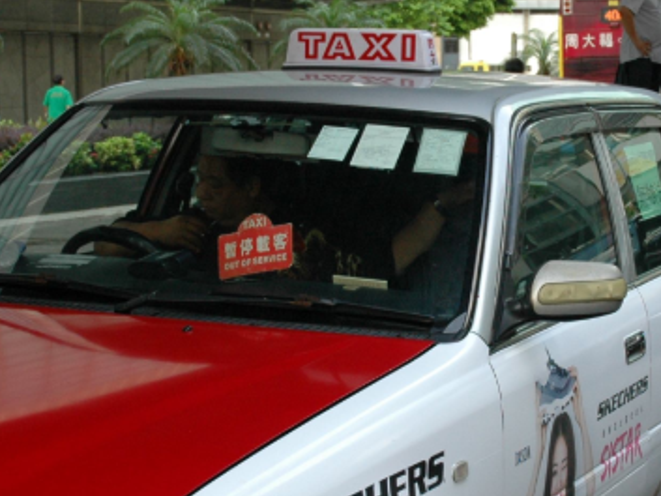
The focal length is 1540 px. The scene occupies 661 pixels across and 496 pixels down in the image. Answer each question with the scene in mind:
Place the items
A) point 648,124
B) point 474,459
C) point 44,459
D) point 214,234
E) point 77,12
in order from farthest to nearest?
1. point 77,12
2. point 648,124
3. point 214,234
4. point 474,459
5. point 44,459

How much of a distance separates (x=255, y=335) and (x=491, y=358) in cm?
58

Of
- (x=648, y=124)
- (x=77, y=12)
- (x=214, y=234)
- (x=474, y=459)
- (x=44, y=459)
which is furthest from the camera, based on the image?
(x=77, y=12)

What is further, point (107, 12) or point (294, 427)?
point (107, 12)

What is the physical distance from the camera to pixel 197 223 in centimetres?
437

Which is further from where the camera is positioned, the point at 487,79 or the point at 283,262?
the point at 487,79

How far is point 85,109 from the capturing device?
4881mm

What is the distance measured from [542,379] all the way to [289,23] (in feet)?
119

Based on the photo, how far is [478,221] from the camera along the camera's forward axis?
4.00 meters

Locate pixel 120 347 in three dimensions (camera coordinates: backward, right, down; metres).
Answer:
(-3.64, -0.49, 0.23)

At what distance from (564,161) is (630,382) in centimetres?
69

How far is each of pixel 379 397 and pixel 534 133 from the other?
139 centimetres

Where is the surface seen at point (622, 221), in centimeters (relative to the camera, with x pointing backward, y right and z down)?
(-480, 92, -8)

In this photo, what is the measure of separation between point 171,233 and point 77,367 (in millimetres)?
977

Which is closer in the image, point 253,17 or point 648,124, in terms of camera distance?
point 648,124

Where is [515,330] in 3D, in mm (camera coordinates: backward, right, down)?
(-3902, 473, 210)

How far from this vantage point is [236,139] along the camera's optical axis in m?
4.53

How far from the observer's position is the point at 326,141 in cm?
435

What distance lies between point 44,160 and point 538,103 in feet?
5.00

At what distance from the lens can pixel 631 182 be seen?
198 inches

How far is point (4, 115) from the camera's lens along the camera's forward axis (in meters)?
36.5

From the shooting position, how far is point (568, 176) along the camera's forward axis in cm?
458

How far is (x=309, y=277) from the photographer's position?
4.04 m
